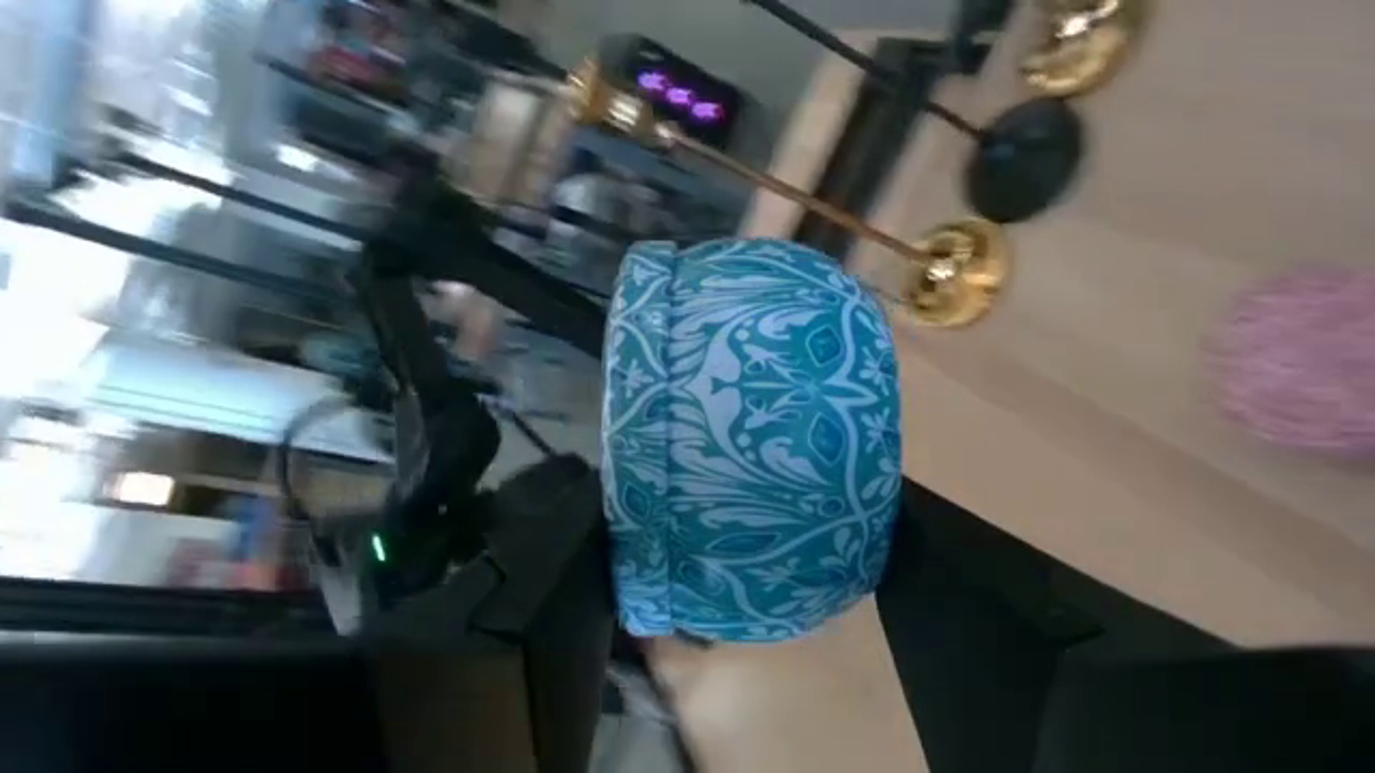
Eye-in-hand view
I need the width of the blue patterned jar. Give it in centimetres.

3.8

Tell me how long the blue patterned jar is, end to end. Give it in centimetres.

5.5

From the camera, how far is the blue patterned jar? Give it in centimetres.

8.5

